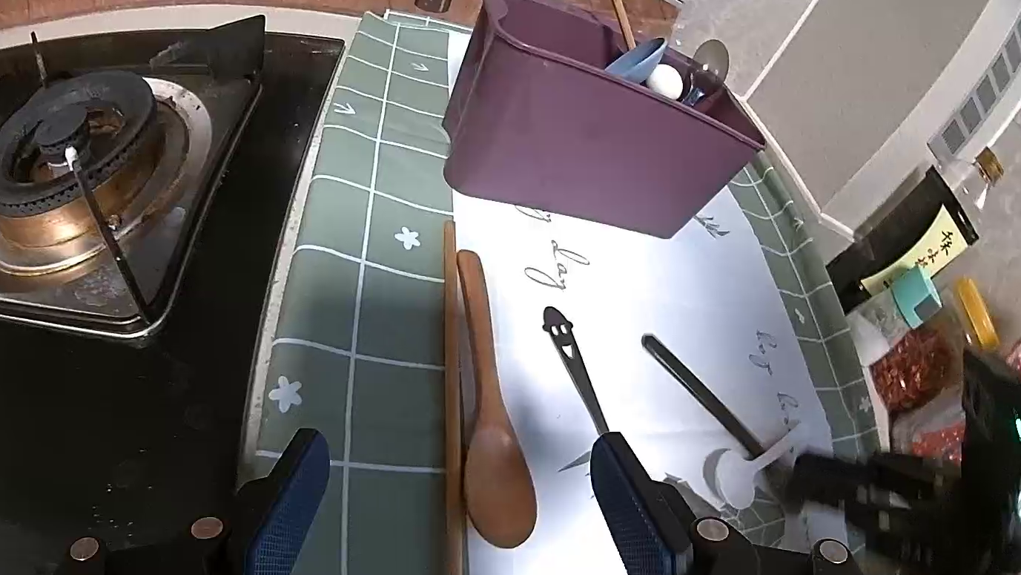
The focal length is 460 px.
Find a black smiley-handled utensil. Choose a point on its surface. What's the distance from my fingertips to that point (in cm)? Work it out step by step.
Where the fingertips would meet: at (457, 433), depth ≈ 13.1 cm
Black smiley-handled utensil: at (575, 362), depth ≈ 22.5 cm
Forward = object depth − fingertip depth = 22.5 − 13.1 = 9.4 cm
Right of the fingertips ≈ 5.9 cm
Down from the fingertips ≈ -1.1 cm
Total distance = √(forward² + right² + down²) = √(9.4² + 5.9² + (-1.1)²) = 11.2 cm
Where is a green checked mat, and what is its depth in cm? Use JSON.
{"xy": [374, 332], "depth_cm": 19.9}
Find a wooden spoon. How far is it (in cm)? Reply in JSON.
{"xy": [493, 451], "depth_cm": 18.0}
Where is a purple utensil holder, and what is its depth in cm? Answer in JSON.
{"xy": [575, 139], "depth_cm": 22.7}
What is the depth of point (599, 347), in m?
0.236
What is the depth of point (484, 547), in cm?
16.6
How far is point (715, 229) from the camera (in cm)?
34.3
